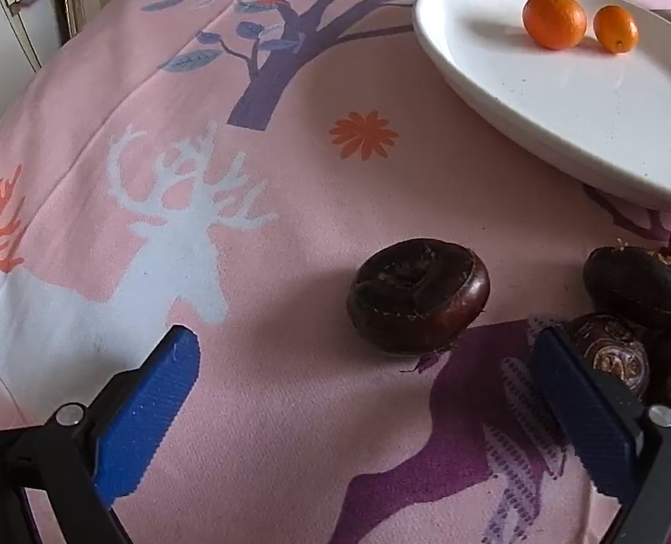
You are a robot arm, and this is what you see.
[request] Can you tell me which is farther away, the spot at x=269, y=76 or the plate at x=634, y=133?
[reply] the spot at x=269, y=76
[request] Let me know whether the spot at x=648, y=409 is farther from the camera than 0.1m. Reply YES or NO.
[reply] NO
